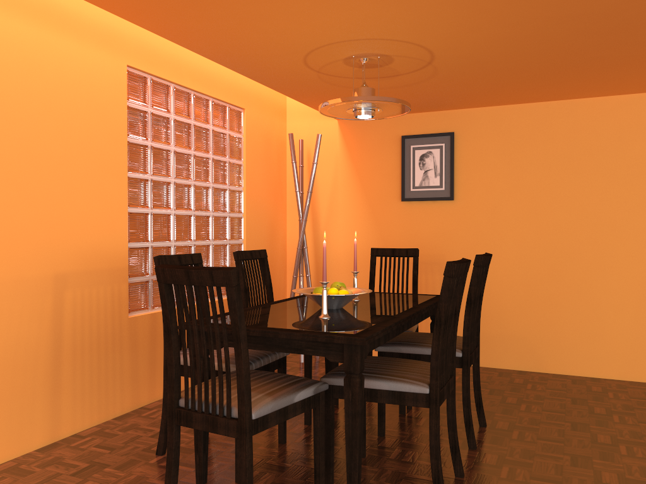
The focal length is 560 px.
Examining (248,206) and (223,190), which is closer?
(223,190)

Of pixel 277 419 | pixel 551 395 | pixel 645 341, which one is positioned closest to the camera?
pixel 277 419

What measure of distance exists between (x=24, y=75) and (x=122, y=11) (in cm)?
51

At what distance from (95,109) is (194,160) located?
2.50 ft

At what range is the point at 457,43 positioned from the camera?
2.43 meters

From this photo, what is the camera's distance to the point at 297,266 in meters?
3.89

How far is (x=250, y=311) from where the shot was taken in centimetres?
225

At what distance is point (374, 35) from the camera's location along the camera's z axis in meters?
2.33

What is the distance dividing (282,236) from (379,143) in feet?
3.28

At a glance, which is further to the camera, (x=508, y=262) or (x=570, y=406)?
(x=508, y=262)

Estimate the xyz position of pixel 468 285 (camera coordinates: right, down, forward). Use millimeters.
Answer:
(970, 292, 3732)

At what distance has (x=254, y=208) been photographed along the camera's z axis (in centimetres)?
385

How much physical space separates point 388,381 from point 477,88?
79.6 inches

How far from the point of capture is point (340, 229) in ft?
13.5

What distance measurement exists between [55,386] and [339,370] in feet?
4.20

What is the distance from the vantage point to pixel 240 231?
12.2 ft

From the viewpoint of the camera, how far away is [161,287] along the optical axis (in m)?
1.61

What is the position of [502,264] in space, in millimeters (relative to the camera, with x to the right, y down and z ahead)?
(1168, 146, 3640)

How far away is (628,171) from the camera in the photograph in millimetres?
3339

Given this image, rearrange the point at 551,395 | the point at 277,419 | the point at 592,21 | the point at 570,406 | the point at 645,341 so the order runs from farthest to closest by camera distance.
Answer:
1. the point at 645,341
2. the point at 551,395
3. the point at 570,406
4. the point at 592,21
5. the point at 277,419

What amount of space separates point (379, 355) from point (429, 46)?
138 centimetres

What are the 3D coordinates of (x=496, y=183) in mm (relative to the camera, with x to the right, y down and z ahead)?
(1133, -384, 3647)
